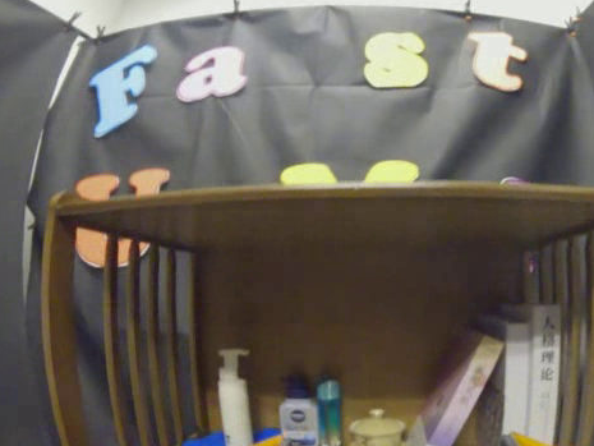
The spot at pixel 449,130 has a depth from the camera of one hundred three centimetres.
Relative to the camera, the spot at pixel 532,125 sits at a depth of one hundred one centimetres.
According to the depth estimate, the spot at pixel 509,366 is forty centimetres from the camera.
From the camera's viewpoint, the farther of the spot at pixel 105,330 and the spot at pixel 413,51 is the spot at pixel 413,51.
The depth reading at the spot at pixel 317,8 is one hundred twenty-three centimetres.
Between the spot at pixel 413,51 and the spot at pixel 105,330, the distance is one hundred seventeen centimetres.
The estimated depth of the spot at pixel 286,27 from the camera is one hundred twenty-two centimetres.
